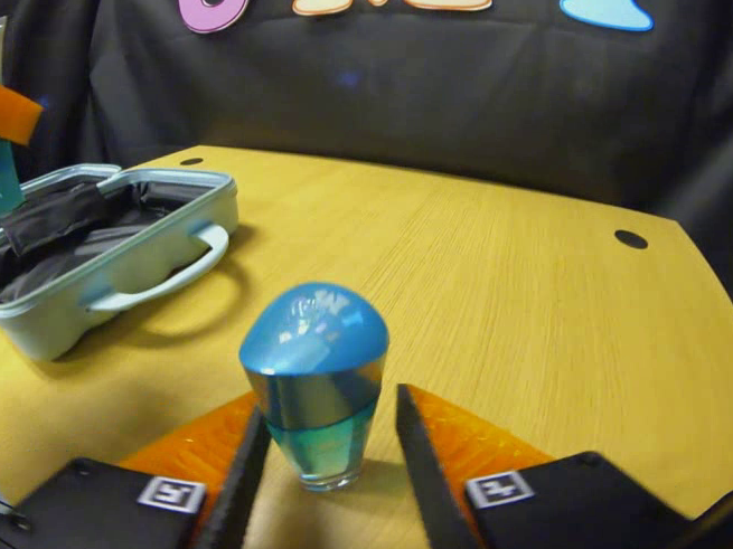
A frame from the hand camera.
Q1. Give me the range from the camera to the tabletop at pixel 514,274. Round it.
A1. 39 centimeters, roughly.

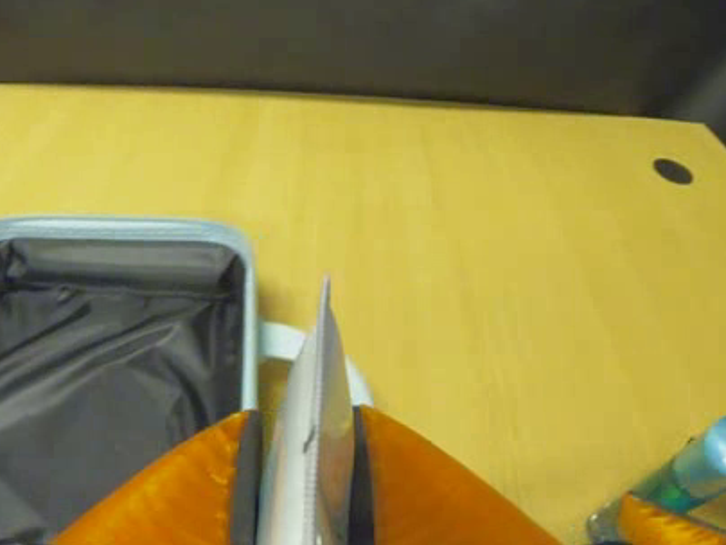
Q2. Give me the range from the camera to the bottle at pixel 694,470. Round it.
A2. 24 centimeters, roughly.

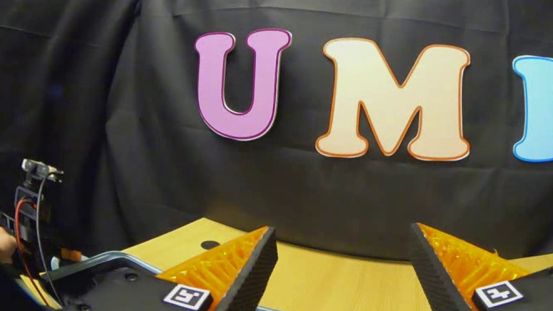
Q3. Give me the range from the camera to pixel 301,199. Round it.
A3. 67 centimeters, roughly.

